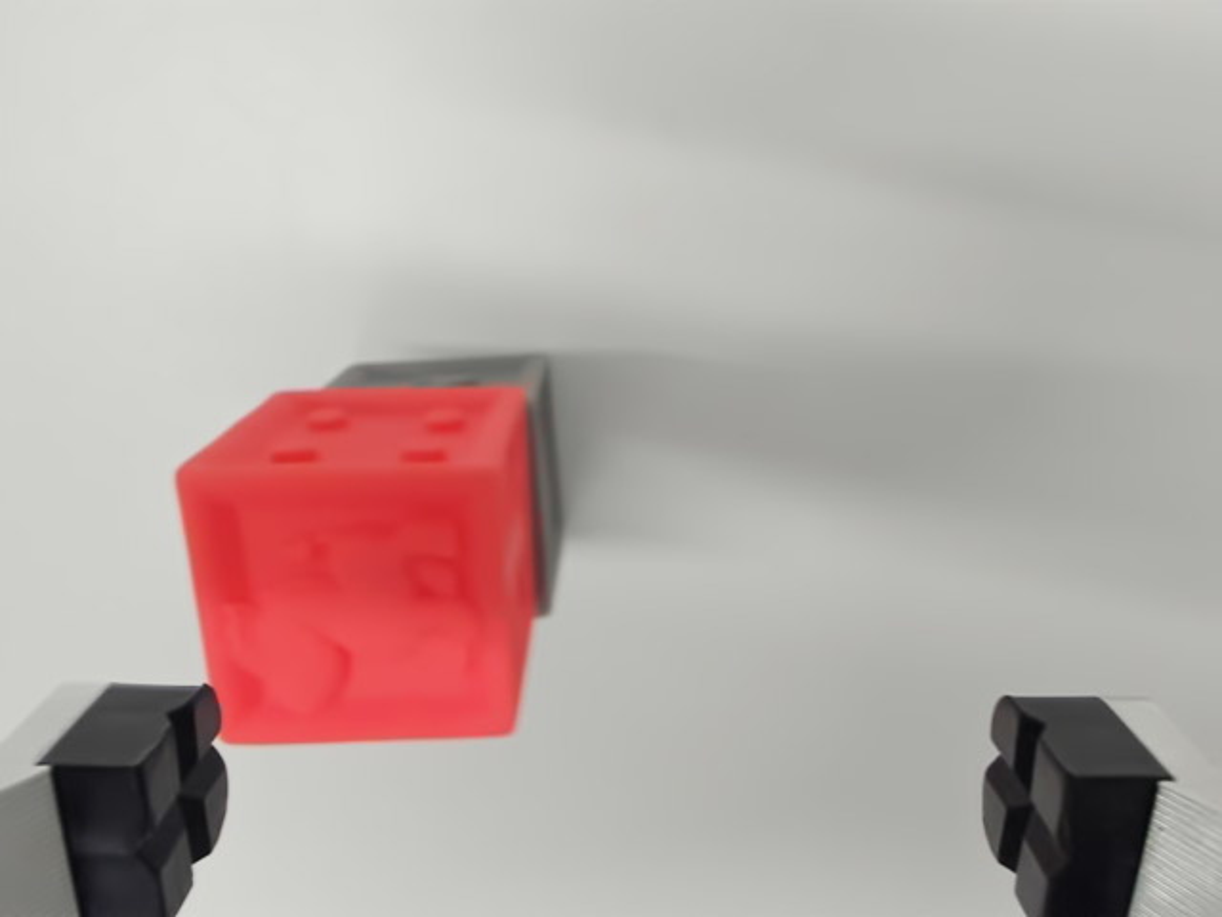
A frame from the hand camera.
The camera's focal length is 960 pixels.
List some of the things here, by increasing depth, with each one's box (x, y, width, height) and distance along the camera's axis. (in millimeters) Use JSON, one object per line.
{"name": "red cube", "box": [178, 386, 360, 357], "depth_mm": 170}
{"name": "gray cube", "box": [328, 355, 235, 258], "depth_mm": 248}

